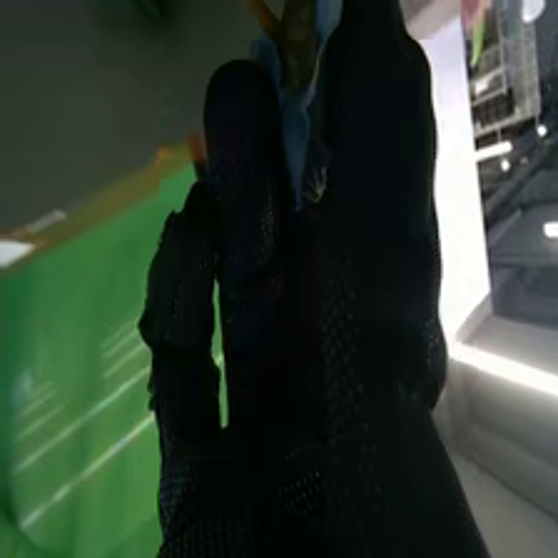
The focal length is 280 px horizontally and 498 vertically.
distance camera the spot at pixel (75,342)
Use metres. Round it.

approximately 1.08 metres

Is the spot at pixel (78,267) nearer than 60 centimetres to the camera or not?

no

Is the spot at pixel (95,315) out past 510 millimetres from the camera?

yes

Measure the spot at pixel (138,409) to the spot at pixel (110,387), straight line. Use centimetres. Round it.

approximately 12 centimetres

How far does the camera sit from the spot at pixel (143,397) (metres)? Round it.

approximately 1.19 metres

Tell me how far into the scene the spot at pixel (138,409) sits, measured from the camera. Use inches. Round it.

approximately 47 inches

